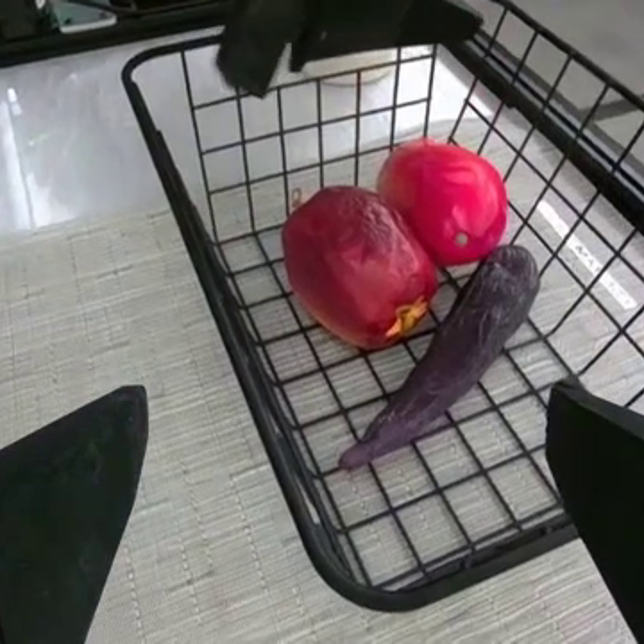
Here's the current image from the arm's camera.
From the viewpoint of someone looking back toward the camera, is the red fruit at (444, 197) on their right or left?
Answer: left
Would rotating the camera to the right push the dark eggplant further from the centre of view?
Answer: no
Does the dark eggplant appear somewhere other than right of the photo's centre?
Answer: no
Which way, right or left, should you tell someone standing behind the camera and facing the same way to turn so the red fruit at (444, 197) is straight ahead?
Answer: right
